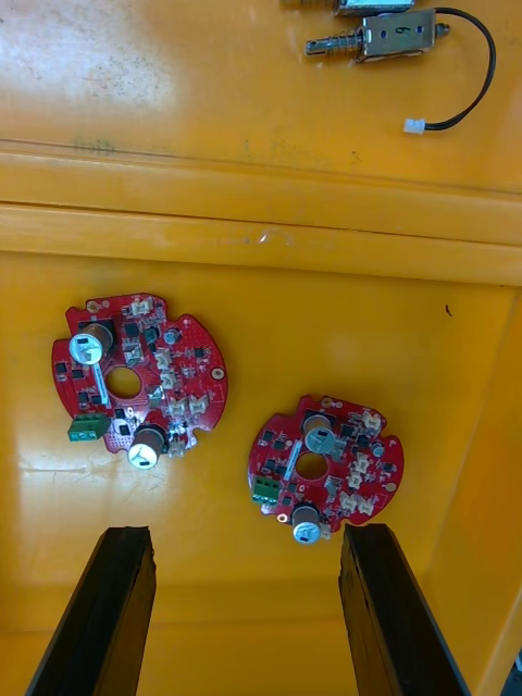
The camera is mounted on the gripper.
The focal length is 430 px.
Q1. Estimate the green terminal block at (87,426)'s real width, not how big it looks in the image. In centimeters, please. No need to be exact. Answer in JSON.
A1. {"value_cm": 2}

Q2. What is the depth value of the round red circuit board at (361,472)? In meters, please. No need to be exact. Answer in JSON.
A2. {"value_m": 0.25}

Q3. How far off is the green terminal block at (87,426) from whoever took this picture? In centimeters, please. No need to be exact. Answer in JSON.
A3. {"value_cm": 22}

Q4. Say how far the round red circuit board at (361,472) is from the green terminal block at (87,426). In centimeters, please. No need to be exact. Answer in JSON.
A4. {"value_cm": 16}

